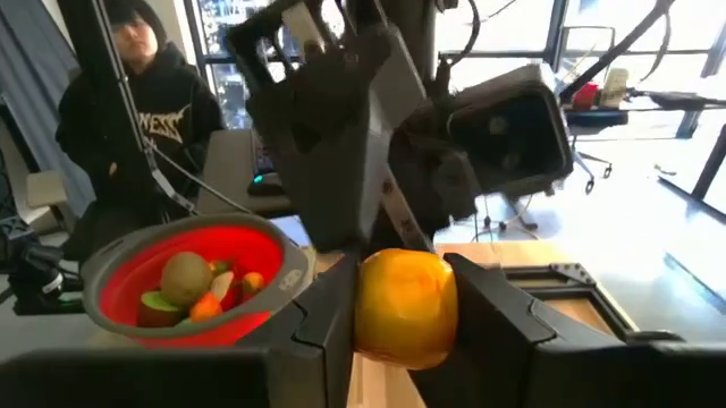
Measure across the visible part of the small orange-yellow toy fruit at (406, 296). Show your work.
True span: about 2.8 cm
Edge pixels: (406, 249), (406, 367)
Apparent span = 367 - 249 = 118 px
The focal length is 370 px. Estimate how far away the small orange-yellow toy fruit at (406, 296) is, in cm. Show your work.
Depth = focal length * true span / apparent span = 370 * 2.8 / 118 = 8.8 cm
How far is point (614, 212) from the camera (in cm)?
261.5
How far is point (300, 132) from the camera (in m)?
0.118
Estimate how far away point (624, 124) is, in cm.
264.8
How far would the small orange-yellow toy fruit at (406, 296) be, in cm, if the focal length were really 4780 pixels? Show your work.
Depth = focal length * true span / apparent span = 4780 * 2.8 / 118 = 113.4 cm
